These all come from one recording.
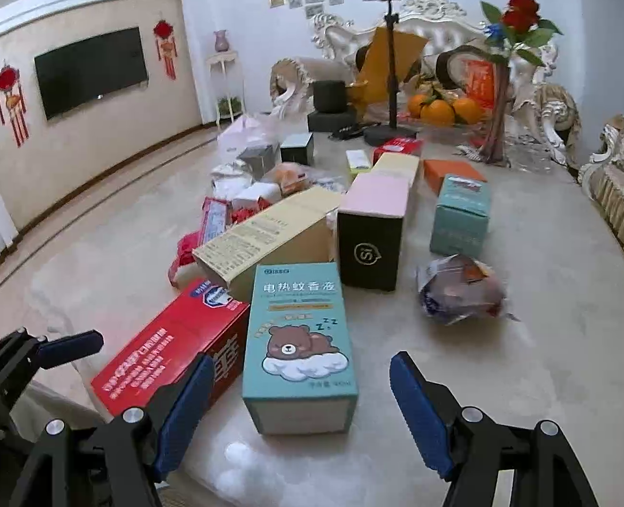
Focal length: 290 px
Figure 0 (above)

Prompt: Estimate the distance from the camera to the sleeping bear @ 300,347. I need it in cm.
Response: Its depth is about 11.9 cm.

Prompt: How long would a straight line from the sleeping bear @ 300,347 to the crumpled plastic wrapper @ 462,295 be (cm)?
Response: That's roughly 9.4 cm.

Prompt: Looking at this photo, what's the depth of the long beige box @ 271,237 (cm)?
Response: Close to 19.4 cm.

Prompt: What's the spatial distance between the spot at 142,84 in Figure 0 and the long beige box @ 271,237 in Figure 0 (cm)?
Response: Close to 336.2 cm.

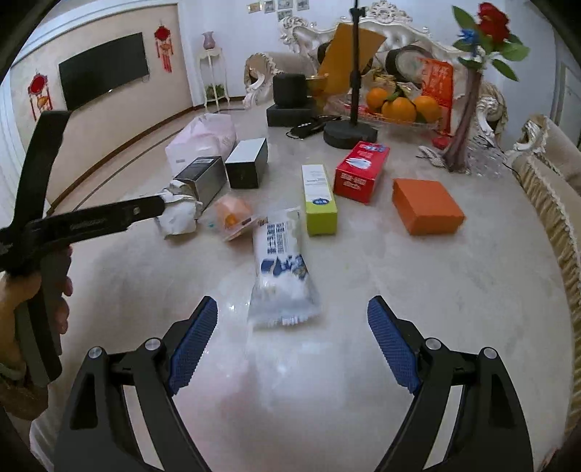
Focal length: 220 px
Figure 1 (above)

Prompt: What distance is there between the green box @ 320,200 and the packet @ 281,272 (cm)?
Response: It's about 8.3 cm.

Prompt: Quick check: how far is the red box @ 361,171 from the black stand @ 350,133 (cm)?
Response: 17.3 cm

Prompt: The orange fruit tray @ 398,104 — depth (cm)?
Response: About 34.6 cm from the camera.

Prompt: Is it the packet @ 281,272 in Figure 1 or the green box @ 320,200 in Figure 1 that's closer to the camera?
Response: The closer one is the packet.

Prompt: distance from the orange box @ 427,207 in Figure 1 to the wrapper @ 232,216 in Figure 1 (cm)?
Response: It's about 19.2 cm.

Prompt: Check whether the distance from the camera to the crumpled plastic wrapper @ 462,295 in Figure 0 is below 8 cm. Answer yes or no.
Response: no

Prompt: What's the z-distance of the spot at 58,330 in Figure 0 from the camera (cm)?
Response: 19.6 cm or so.

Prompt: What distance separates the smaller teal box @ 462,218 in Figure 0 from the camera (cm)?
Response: Close to 21.4 cm.

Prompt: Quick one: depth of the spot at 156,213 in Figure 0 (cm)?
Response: Around 35.9 cm.

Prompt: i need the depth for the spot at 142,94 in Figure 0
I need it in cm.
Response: 242.7 cm, roughly.

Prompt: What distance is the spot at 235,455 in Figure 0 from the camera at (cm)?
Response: Looks like 12.1 cm.

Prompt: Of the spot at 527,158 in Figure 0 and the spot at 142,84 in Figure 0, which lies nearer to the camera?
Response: The spot at 527,158 in Figure 0 is the nearer one.

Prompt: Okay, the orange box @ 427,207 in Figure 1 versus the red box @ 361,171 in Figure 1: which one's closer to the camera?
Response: It looks like the orange box is nearer.

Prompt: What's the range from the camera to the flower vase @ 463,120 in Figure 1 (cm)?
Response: Approximately 25.6 cm.

